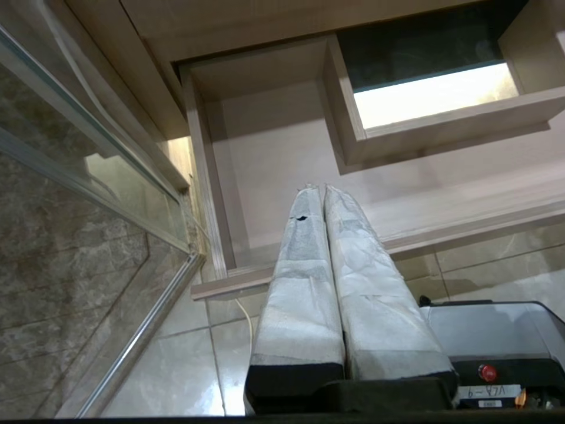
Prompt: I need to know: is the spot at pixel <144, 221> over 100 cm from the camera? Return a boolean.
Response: false

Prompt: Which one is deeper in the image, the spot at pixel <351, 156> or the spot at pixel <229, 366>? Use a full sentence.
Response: Depth comparison of the spot at pixel <229, 366> and the spot at pixel <351, 156>: the farther is the spot at pixel <229, 366>.

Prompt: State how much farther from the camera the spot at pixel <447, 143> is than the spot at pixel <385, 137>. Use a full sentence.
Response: Measured from the camera, the spot at pixel <447, 143> sits behind the spot at pixel <385, 137> by 10.4 cm.

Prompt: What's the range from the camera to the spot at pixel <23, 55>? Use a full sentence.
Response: The camera sees the spot at pixel <23, 55> at a depth of 39.5 cm.

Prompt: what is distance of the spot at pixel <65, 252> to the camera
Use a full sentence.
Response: The spot at pixel <65, 252> is at a depth of 93.0 cm.

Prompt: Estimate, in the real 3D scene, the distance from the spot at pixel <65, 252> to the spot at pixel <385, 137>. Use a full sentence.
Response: The estimated distance from the spot at pixel <385, 137> to the spot at pixel <65, 252> is 79.6 cm.

